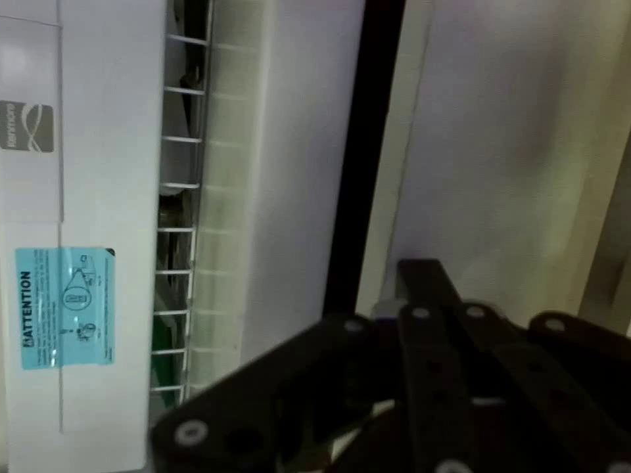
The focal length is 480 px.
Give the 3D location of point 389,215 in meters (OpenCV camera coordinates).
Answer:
(0.026, -0.007, 0.171)

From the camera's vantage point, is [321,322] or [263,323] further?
[263,323]

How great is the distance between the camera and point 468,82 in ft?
0.53

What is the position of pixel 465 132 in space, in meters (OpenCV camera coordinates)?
(0.051, -0.036, 0.164)

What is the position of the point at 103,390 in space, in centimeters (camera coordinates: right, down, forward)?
(-16.6, 12.1, 38.4)

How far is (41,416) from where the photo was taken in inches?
14.76

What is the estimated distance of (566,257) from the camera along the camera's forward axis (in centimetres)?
17.9

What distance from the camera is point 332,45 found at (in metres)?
0.18

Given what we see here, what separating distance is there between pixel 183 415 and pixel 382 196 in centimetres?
10.8

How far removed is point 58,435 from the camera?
0.39m

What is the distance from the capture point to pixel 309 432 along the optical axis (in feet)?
0.35

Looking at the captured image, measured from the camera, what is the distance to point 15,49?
0.990 ft

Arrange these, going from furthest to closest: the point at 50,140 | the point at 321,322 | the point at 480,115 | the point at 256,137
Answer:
the point at 50,140 > the point at 256,137 > the point at 480,115 > the point at 321,322

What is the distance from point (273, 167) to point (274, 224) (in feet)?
0.08

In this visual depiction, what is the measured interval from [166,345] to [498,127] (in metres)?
0.33

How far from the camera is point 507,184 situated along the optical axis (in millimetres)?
170

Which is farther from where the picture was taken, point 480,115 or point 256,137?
point 256,137

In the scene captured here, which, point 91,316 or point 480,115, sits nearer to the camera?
point 480,115

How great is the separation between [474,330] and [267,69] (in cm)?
12.1

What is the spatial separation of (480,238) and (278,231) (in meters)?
0.08

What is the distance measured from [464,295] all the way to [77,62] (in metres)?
0.28

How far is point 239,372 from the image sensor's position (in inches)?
4.05

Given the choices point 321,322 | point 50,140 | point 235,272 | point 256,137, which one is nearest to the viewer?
point 321,322
